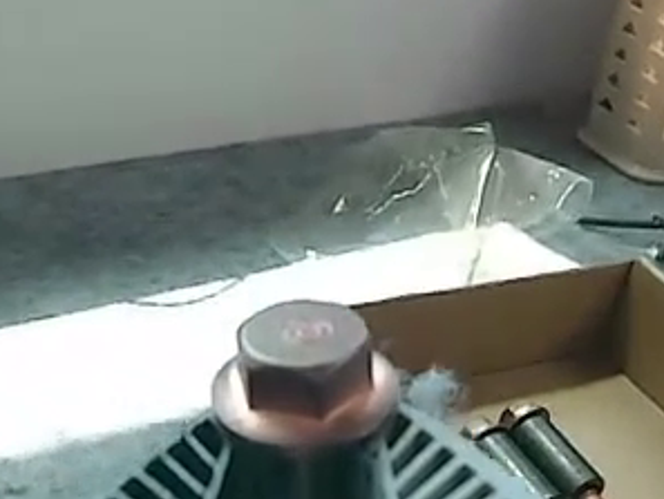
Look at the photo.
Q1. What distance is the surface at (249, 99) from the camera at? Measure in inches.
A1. around 22.1 inches

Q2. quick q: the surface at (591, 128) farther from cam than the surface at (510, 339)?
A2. yes

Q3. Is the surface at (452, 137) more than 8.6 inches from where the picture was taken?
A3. yes

